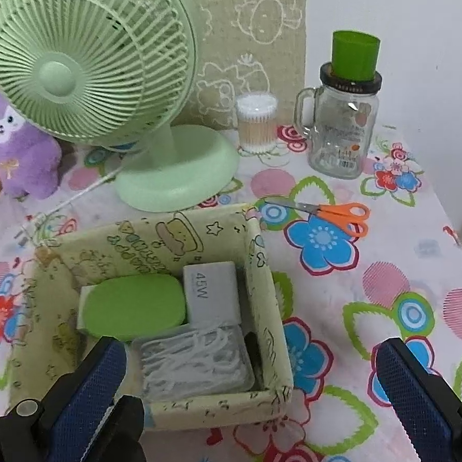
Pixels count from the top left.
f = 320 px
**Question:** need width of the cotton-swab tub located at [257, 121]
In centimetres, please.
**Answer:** roughly 5.2 cm

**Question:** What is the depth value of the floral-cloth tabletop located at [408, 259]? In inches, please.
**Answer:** The camera is 12.8 in from the floral-cloth tabletop located at [408, 259].

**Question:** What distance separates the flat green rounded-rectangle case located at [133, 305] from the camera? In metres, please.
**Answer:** Roughly 0.258 m.

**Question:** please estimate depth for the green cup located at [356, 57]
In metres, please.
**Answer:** I'd estimate 0.272 m.

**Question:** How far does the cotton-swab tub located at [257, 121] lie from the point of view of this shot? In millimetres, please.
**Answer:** Roughly 397 mm from the viewpoint.

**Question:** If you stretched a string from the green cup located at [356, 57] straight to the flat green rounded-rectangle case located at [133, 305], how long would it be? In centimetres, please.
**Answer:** Somewhere around 32.4 cm.

